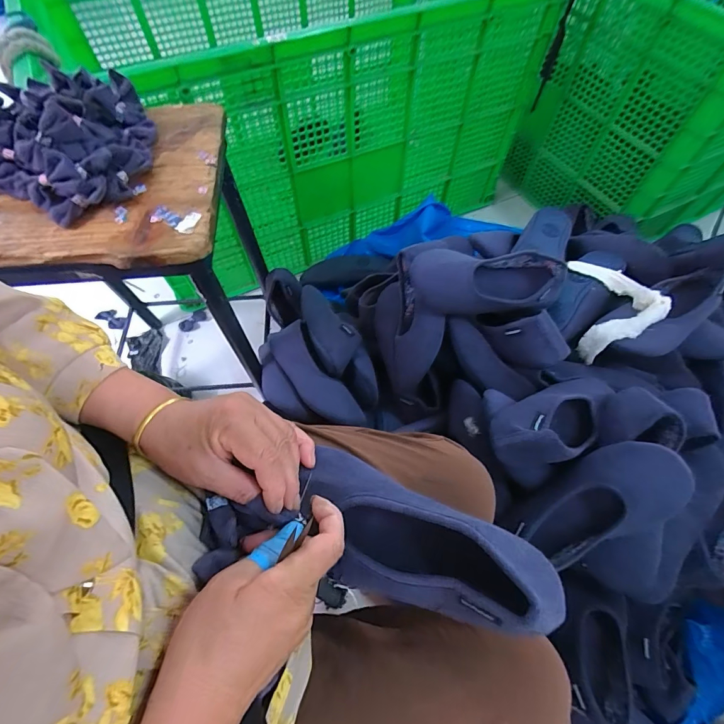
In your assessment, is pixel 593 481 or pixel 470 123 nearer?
pixel 593 481

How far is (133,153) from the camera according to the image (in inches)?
17.89

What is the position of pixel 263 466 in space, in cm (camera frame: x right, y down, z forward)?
(-7.0, 7.4, 26.3)

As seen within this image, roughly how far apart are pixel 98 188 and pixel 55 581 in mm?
427

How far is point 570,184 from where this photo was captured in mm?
1070

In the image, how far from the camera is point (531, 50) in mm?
840

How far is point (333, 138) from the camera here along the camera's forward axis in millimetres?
802

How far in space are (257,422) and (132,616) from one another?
5.08 inches

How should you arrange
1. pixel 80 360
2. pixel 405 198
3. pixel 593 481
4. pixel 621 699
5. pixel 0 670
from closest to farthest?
pixel 0 670 < pixel 80 360 < pixel 593 481 < pixel 621 699 < pixel 405 198

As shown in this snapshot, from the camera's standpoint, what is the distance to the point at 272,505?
274 mm

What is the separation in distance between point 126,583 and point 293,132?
812 mm

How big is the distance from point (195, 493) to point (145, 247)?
0.889ft

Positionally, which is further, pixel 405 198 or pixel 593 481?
pixel 405 198

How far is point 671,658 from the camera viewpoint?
0.56m

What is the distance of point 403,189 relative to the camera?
3.219ft

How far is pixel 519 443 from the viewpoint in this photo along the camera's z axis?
0.45 metres

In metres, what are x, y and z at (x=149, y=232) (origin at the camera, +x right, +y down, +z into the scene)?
(-0.238, -0.145, 0.416)

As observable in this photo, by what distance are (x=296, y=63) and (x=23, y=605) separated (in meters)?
0.81

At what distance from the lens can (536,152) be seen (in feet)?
3.70

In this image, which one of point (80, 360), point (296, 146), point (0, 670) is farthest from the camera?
point (296, 146)

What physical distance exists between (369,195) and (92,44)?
0.87 meters

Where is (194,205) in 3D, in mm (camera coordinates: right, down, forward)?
(-202, -188, 446)

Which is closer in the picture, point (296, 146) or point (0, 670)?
point (0, 670)
